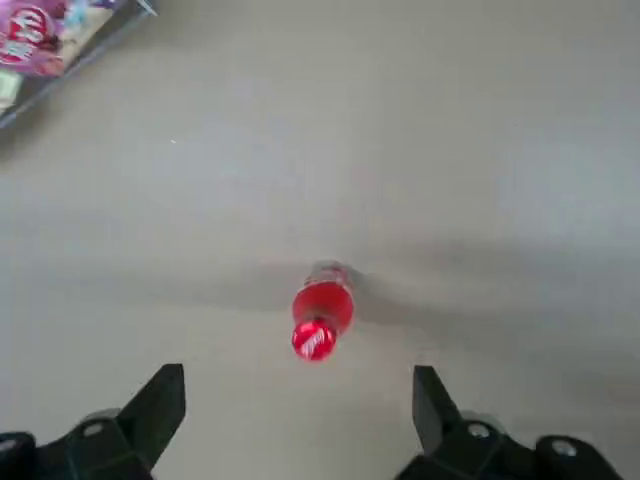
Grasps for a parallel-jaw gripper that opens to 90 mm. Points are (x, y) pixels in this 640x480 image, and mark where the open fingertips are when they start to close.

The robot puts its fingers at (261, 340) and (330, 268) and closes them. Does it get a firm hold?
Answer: No

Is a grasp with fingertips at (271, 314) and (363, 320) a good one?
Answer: Yes

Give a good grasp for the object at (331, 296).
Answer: [[282, 307], [354, 327]]

